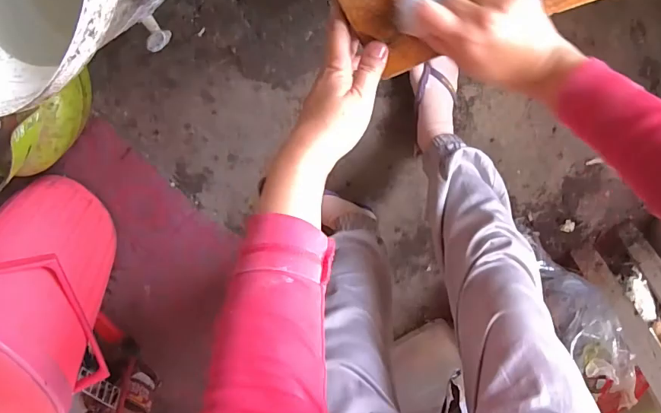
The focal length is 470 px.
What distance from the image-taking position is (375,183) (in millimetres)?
967

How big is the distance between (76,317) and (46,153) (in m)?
0.28

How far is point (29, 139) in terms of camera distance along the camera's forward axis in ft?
2.08

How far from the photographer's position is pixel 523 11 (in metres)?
0.31

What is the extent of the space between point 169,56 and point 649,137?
2.566ft

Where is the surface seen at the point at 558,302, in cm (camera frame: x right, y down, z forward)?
(47.4, 20.0, 88.4)

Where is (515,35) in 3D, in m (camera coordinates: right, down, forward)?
(0.130, -0.128, 0.308)

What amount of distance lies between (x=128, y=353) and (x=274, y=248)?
1.02 meters

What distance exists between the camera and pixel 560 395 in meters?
0.42

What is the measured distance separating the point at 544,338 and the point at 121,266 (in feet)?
3.10

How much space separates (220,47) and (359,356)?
0.58 metres

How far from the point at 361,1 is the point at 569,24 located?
0.61 m

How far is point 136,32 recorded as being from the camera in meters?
0.77

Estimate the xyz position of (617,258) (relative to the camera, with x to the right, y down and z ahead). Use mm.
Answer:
(770, 133, 1095)

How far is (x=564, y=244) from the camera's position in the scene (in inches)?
41.90

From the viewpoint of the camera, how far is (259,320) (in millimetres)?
302

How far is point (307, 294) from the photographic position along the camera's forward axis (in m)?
0.33

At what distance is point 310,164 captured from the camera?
35.8cm
